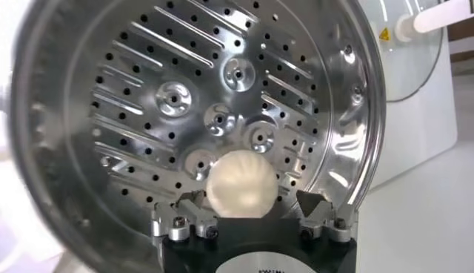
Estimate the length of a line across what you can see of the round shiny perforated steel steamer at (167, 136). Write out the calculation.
Actual size ≈ 29.7 cm
Edges: (11, 136), (381, 136)
Size in the image = 381 - 11 = 370 px
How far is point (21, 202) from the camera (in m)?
0.174
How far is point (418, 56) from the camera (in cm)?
55.9
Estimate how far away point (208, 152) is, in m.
0.259
